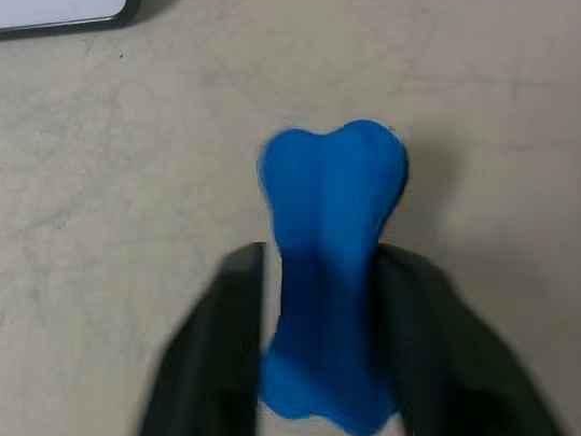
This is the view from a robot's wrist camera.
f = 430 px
**In terms of depth, which comes first from the camera: the surface at (166, 201) or the blue eraser seen at (327, 278)?**
The blue eraser seen at (327, 278)

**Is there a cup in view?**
No, there is no cup in view.

**Now find how far the surface at (133, 188) is from the blue eraser seen at (327, 278). In inches, please.**
3.1 in

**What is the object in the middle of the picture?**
A blue bone-shaped object

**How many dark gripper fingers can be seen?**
Two

**Tell me if the surface at (524, 45) is beyond 11 in from the camera.**
No

